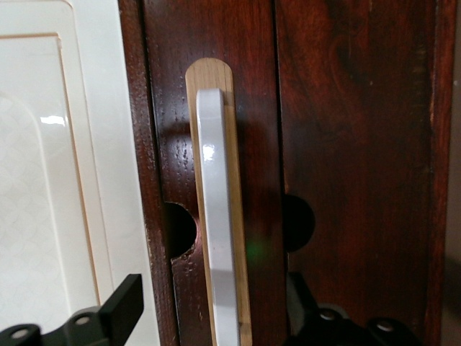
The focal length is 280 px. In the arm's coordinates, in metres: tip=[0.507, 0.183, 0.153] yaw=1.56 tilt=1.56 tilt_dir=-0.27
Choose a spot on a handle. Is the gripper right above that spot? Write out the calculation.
Handle: at (220, 237)
Going straight down, the gripper lands at: (216, 266)
Gap right in the image ≈ -0.017 m
Gap up in the image ≈ 0.006 m
Image right, in the arm's axes = (cos(yaw), sin(yaw)) = (cos(1.56), sin(1.56)) = (0.011, 1.000)
Image up, in the arm's axes = (-sin(yaw), cos(yaw)) = (-1.000, 0.011)
Move = gap right × image right + gap up × image up = -0.017 × (0.011, 1.000) + 0.006 × (-1.000, 0.011) = (-0.006, -0.017) m
Goal = tip + move = (0.507, 0.183) + (-0.006, -0.017) = (0.501, 0.166) m
Distance to move = √((-0.006)² + (-0.017)²) = 0.018 m
Lined up (within 0.02 m)? 0.018 < 0.02, so yes
